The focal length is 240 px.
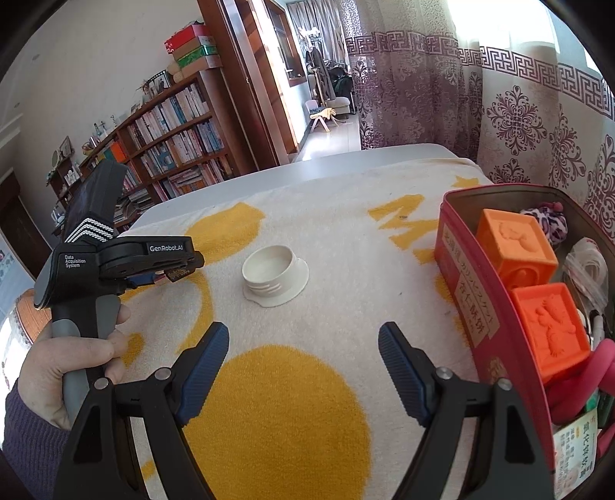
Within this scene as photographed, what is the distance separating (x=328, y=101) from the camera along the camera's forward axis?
3029 millimetres

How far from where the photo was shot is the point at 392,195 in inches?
10.85

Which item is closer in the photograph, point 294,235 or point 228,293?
point 228,293

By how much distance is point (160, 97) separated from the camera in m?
0.95

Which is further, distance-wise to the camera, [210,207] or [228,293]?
[210,207]

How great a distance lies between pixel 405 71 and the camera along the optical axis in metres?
0.31

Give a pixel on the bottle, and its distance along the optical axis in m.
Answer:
(178,274), 0.241 m

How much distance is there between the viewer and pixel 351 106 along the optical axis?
3.36 m

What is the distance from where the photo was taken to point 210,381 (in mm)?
84

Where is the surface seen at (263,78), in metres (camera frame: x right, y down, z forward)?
(-0.386, -1.822, 1.790)

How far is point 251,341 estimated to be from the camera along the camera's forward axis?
0.18 meters

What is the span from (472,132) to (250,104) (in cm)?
123.9

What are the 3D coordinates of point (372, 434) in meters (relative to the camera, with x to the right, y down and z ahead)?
(0.041, 0.100, 0.106)

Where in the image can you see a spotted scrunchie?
(546, 223)

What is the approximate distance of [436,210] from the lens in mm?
234

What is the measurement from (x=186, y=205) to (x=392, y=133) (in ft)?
1.61

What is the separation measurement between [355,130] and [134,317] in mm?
3308

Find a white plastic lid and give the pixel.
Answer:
(275, 275)

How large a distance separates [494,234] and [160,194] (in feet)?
6.25

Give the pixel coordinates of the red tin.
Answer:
(467,304)

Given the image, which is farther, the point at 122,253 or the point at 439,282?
the point at 439,282
